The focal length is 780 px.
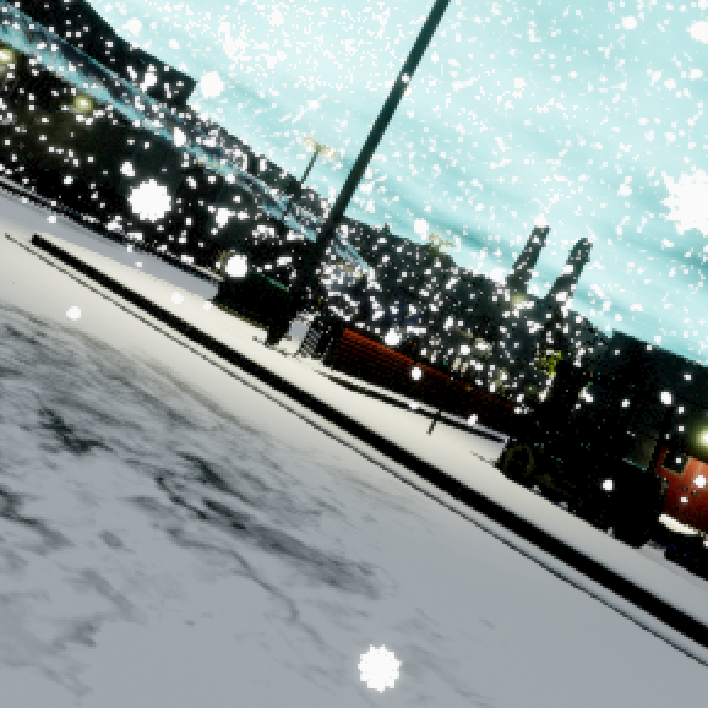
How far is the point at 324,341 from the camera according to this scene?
15.1m

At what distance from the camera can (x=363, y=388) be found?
51.5 feet

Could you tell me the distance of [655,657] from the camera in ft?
20.5

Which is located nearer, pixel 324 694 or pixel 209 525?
pixel 324 694

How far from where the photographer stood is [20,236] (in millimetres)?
14820

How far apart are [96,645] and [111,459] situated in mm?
2092

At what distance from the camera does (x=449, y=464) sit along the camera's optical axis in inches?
390

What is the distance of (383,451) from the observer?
9.47 meters

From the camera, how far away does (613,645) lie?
6.01 meters

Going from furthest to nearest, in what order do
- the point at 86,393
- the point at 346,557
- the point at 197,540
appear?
the point at 86,393, the point at 346,557, the point at 197,540

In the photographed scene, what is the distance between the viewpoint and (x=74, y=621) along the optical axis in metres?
2.85

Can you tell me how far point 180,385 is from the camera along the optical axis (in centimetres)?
810

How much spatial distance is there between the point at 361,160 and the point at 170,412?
8.54 m

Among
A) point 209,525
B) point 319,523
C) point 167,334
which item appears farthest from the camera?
point 167,334

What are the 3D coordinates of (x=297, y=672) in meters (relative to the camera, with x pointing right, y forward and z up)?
(-0.20, 3.23, -1.23)

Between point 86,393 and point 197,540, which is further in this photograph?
point 86,393

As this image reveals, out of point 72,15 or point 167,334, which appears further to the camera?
point 72,15

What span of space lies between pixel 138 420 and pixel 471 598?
2696 millimetres

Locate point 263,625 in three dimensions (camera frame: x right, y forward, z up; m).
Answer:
(-0.37, 3.51, -1.14)

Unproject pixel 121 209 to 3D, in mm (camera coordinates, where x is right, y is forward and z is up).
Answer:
(-11247, 39035, 7263)

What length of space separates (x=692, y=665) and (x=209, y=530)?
4.54 m

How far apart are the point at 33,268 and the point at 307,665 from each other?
32.2 ft

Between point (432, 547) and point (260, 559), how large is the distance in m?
2.39
